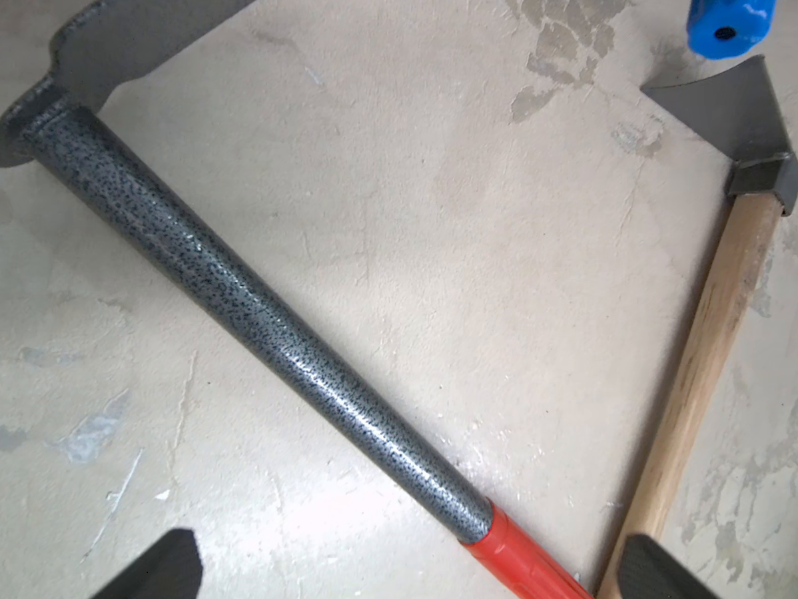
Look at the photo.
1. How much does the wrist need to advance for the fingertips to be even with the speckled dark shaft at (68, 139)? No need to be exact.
3in
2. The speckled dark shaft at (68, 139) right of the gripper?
no
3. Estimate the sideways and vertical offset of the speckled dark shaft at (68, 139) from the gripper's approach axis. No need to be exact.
4in left; 3in up
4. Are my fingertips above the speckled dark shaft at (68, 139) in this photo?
no
